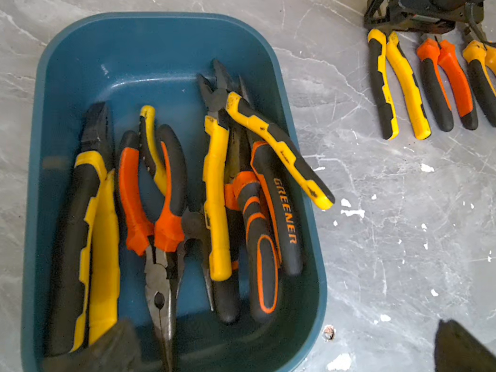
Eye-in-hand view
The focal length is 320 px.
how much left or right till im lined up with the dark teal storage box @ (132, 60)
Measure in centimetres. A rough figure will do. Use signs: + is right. -12
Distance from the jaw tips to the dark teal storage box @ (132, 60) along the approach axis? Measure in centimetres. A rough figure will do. 21
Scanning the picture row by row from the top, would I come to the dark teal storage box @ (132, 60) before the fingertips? yes
